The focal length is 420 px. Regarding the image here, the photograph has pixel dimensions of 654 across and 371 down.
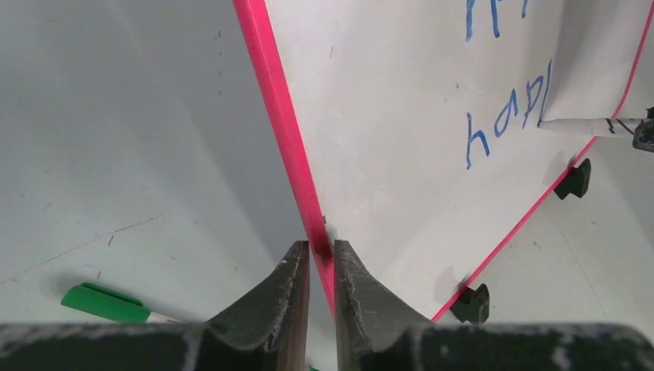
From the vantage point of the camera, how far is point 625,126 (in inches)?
8.60

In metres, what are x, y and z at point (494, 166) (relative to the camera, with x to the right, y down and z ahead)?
(0.091, -0.010, 0.225)

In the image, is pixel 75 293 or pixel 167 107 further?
pixel 167 107

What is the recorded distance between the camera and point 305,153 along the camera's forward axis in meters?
0.12

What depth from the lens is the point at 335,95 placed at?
0.412 feet

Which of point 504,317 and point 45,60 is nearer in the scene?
point 45,60

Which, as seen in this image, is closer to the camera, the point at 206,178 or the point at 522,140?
the point at 522,140

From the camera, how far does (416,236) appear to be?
0.19m

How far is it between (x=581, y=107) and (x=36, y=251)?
14.07 inches

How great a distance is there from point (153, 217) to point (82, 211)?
39 mm

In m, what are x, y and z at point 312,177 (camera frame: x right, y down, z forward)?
(-0.005, -0.002, 0.131)

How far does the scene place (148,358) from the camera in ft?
0.10

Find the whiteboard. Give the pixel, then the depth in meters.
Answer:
[385,101], 0.142 meters

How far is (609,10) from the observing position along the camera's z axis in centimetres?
25.7

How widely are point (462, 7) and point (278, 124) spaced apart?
8.8 cm

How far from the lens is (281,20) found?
0.10 meters

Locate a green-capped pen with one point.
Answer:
(102, 301)

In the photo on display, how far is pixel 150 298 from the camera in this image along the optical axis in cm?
23.8

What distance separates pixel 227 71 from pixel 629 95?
409 mm
